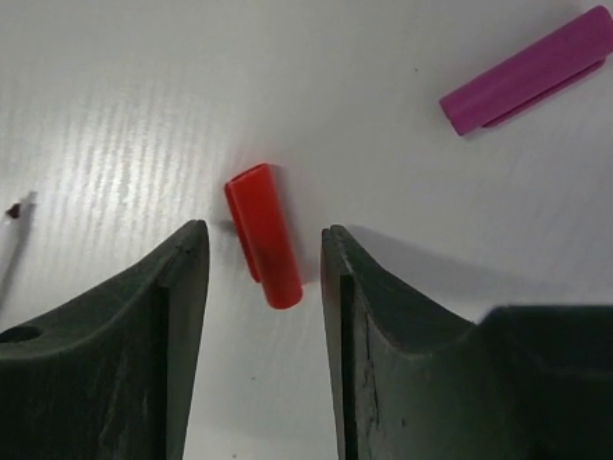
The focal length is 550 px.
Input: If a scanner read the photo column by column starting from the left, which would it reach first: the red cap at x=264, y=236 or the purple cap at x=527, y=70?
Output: The red cap
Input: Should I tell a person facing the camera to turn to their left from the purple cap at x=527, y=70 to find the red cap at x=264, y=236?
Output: No
